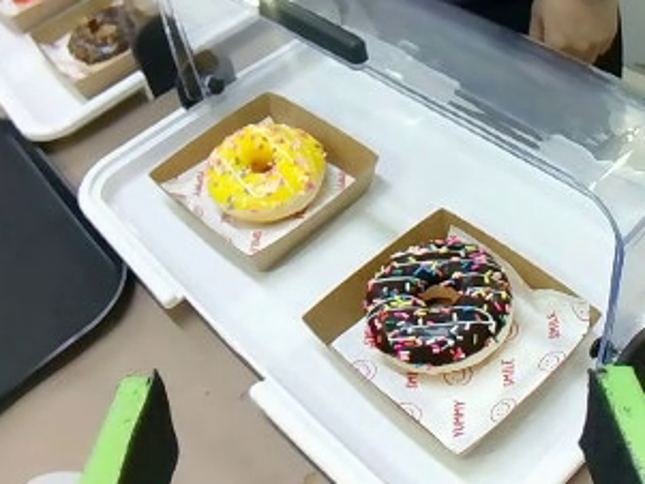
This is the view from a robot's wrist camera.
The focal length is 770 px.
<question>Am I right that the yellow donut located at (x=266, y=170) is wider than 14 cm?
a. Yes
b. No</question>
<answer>b. No</answer>
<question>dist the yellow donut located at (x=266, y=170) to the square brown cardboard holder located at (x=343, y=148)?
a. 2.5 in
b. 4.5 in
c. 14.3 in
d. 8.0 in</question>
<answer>a. 2.5 in</answer>
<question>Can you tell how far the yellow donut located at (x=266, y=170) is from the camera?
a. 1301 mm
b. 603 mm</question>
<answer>b. 603 mm</answer>
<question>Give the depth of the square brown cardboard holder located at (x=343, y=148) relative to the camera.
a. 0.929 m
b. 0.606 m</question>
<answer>b. 0.606 m</answer>
